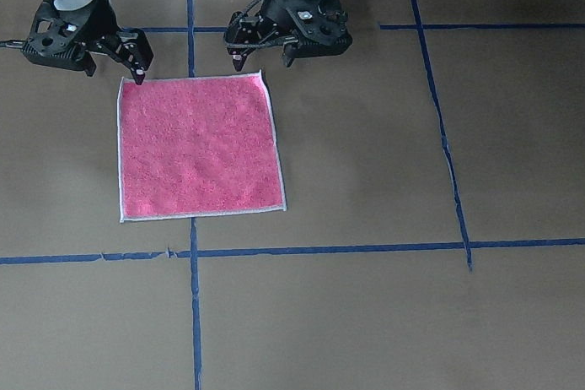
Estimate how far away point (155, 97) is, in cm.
93.3
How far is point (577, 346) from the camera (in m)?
0.808
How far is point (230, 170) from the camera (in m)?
0.888
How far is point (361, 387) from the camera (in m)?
0.773
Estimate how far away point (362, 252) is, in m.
0.848
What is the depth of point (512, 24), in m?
1.034
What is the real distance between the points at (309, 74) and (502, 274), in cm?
42.9
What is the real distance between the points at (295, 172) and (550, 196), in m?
0.395
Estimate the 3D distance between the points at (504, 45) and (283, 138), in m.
0.438
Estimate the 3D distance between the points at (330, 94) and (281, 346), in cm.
41.7
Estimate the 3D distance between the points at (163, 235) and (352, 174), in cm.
30.5
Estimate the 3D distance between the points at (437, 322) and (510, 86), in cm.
43.2
